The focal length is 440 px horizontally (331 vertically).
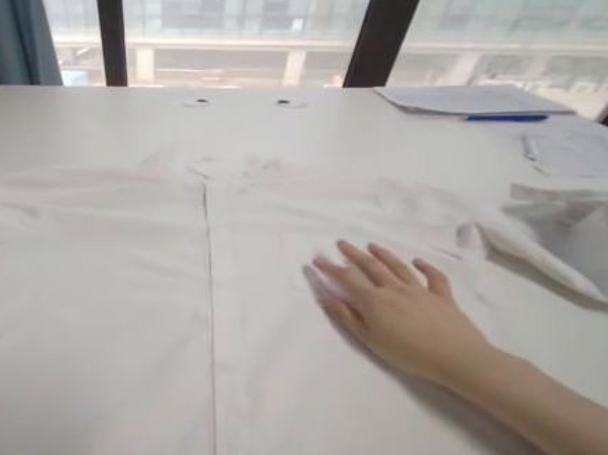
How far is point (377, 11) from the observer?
1.36 meters

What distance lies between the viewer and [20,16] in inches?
38.33

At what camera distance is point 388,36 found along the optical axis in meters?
1.40

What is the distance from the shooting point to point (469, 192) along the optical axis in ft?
2.13

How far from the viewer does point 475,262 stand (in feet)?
1.68

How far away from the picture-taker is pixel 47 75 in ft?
3.61

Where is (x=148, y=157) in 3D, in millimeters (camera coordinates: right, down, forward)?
(-219, -134, 590)

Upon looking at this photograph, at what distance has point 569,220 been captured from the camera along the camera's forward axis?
0.59m

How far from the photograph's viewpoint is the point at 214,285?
0.40 meters

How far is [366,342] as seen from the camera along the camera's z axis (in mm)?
366
